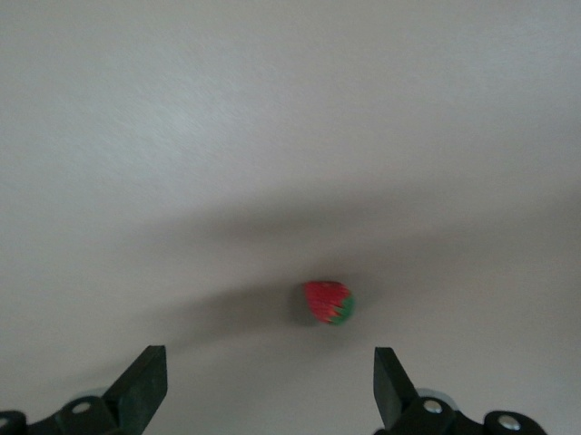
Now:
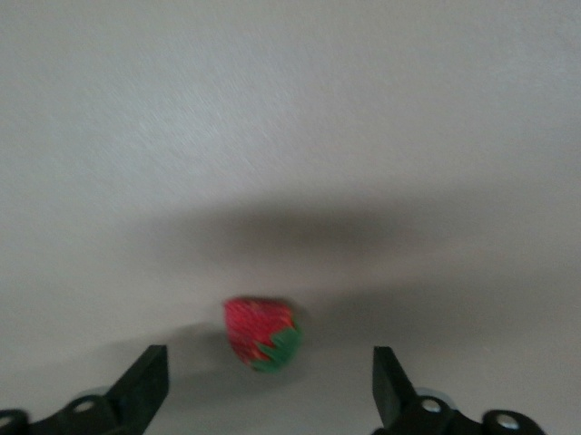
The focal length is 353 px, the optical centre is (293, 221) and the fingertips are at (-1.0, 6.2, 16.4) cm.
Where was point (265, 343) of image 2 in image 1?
[338, 306]
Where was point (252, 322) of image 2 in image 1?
[327, 294]
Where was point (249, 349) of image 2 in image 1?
[326, 310]
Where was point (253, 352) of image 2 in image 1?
[330, 312]
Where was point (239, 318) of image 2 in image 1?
[317, 292]
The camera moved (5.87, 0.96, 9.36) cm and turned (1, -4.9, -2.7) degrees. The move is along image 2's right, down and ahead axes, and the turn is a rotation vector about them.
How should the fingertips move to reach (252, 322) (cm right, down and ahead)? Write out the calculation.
Match in image 1: (327, 294)
Lens distortion: small
Corrected for the turn = (327, 294) rotated by (-1, 4.9, 2.7) degrees = (354, 304)
Parallax in x = 354 - 252 = 102 px
Pixels from centre = 354 - 293 = 61 px
Depth = (focal length * move right - pixels from centre * move ahead) / parallax = (353 * 5.87 - 61 * 9.36) / 102 = (2072.11 - 570.96) / 102 = 1501.15 / 102 = 14.7 cm
Right of the camera = (x - centre x) * depth / focal length = (252 - 293) * 14.7 / 353 = -1.7 cm
Down from the camera = (y - centre y) * depth / focal length = (322 - 221) * 14.7 / 353 = 4.2 cm
Offset = (right, down, depth) - fingertips = (-1.7, 4.2, 14.7) - (-1.0, 6.2, 16.4) = (-0.7, -2.0, -1.7) cm
Between the fingers? no
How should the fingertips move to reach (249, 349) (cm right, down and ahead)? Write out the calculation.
Match in image 1: (326, 310)
Lens distortion: small
Corrected for the turn = (326, 310) rotated by (-1, 4.9, 2.7) degrees = (353, 320)
Parallax in x = 353 - 249 = 104 px
Pixels from centre = 353 - 293 = 60 px
Depth = (focal length * move right - pixels from centre * move ahead) / parallax = (353 * 5.87 - 60 * 9.36) / 104 = (2072.11 - 561.6) / 104 = 1510.51 / 104 = 14.5 cm
Right of the camera = (x - centre x) * depth / focal length = (249 - 293) * 14.5 / 353 = -1.8 cm
Down from the camera = (y - centre y) * depth / focal length = (349 - 221) * 14.5 / 353 = 5.3 cm
Offset = (right, down, depth) - fingertips = (-1.8, 5.3, 14.5) - (-1.0, 6.2, 16.4) = (-0.8, -0.9, -1.9) cm
Between the fingers? maybe
